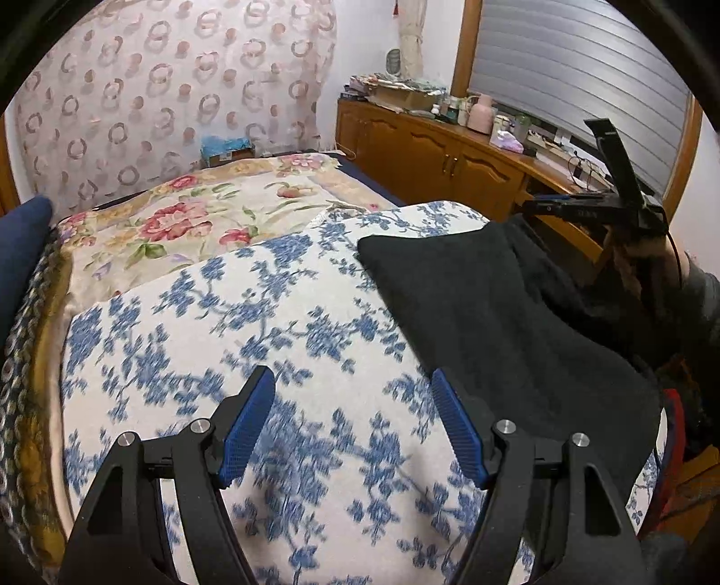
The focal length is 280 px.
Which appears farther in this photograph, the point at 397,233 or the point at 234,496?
the point at 397,233

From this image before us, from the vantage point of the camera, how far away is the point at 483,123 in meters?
1.104

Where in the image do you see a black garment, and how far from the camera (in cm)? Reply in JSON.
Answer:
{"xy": [495, 324], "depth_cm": 19.9}

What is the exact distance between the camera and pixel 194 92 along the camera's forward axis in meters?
1.068

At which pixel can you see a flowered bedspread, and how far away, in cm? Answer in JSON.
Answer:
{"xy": [180, 216], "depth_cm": 72.7}

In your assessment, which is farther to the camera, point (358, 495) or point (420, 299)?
point (420, 299)

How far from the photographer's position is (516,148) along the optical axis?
0.956 m

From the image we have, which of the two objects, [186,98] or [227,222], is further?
[186,98]

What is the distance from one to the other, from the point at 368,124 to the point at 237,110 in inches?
32.25

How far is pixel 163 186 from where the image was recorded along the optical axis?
0.865 m

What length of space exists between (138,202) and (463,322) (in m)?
1.159

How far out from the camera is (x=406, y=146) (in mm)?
1312

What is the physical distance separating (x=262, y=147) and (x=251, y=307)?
1.750m

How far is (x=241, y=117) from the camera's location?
133.5 centimetres

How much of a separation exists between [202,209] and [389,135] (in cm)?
112.5

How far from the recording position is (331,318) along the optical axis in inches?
7.74

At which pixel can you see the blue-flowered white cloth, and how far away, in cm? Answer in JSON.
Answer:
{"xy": [225, 324], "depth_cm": 18.2}

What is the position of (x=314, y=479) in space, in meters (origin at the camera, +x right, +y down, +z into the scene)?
(-0.020, 0.091, 0.123)

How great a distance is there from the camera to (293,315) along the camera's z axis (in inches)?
7.65

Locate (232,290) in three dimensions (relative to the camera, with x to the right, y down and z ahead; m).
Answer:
(-0.095, -0.010, 0.204)
